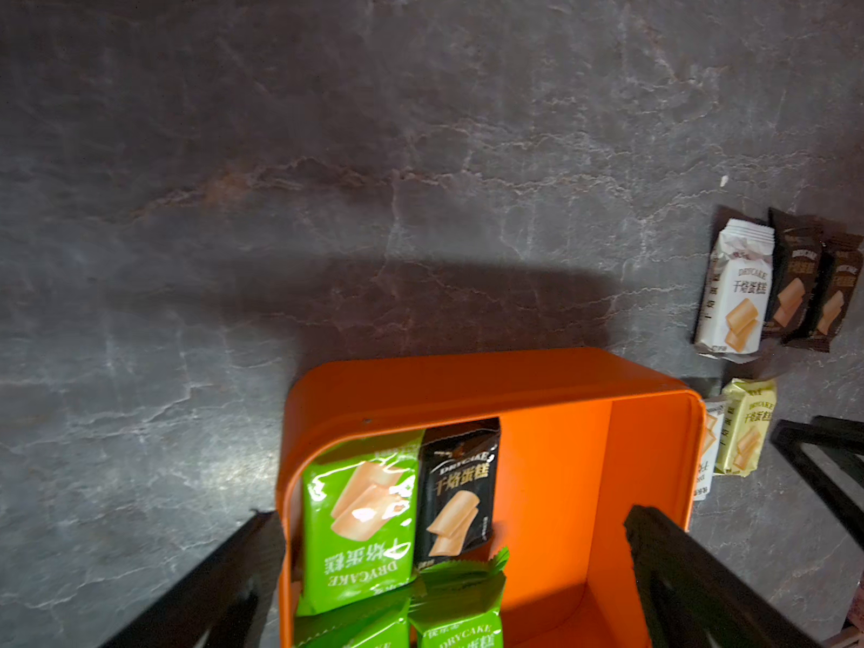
How far off is the black cookie packet located at column 461, row 494 from whoever took this picture? Approximately 17.4 centimetres.
Gripper aimed at the black cookie packet located at column 461, row 494, within 4 centimetres? No
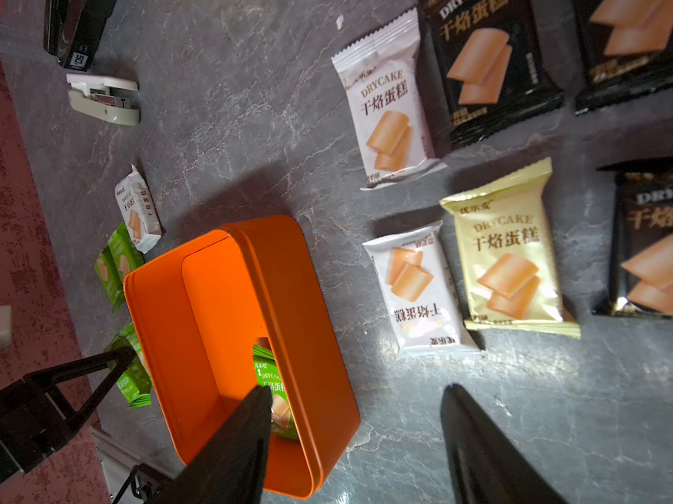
How far off is the pale yellow sealed packet located at column 510, row 248 from whoever took this picture? Approximately 15.3 centimetres.
Gripper aimed at the pale yellow sealed packet located at column 510, row 248, within 5 centimetres? No
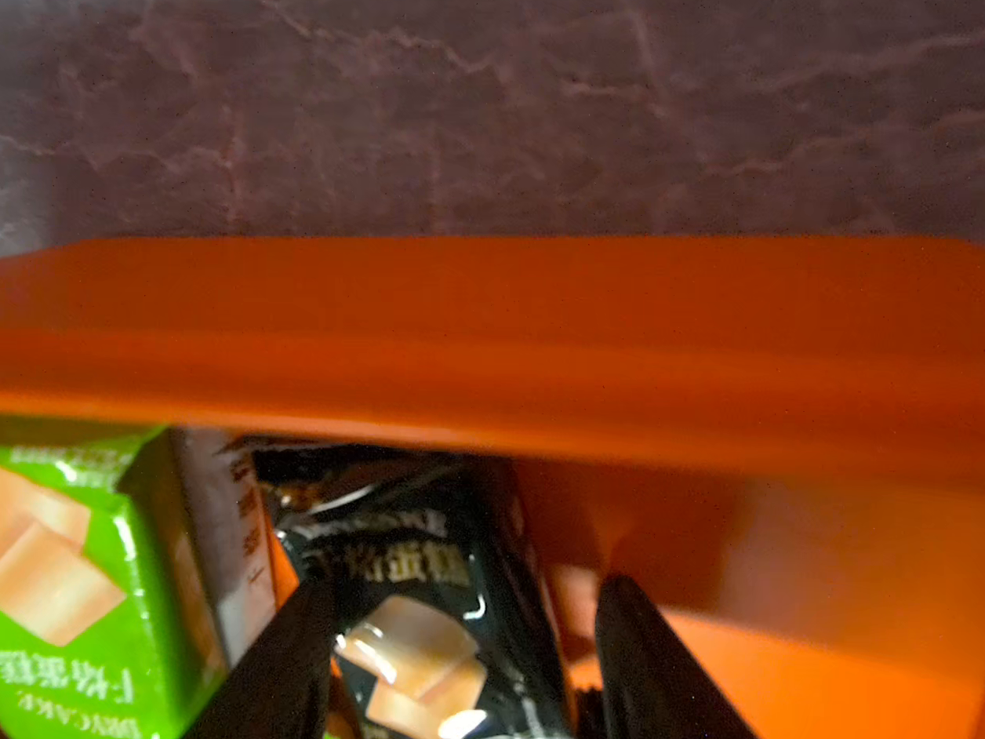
How far off is the green packet located at column 42, row 566 from whoever took this picture? Approximately 8.7 centimetres.
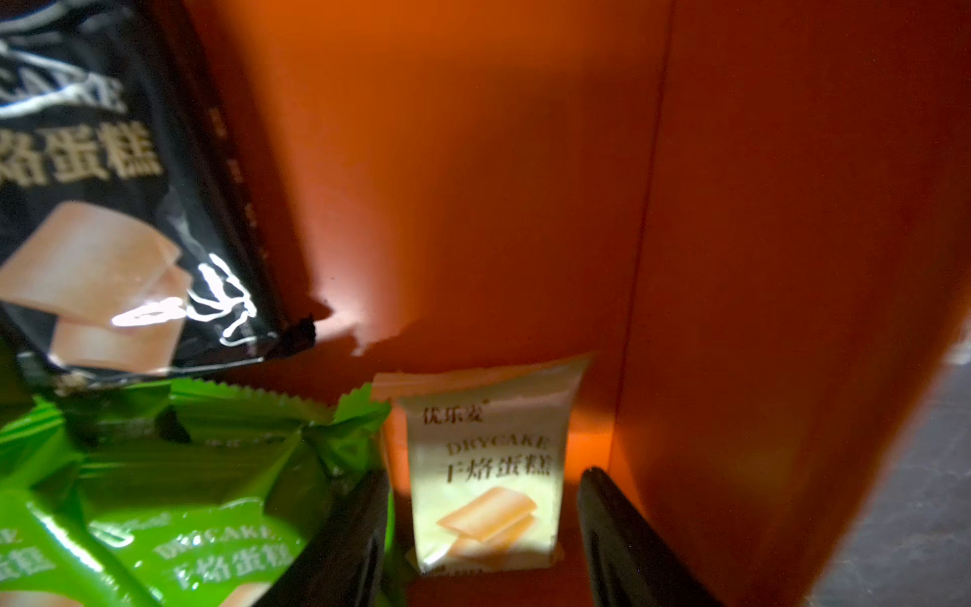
How far off is the pale yellow cookie packet from whoever took this picture? Approximately 9.2 centimetres.
